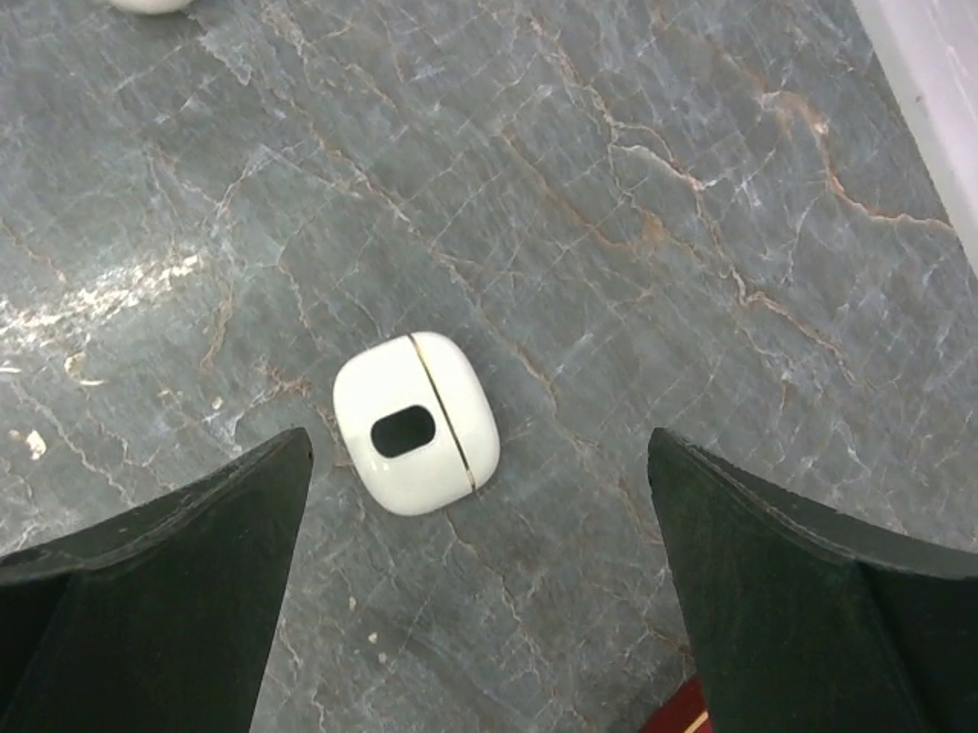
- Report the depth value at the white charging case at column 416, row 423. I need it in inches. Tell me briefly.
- The white charging case at column 416, row 423 appears at a camera distance of 6.9in.
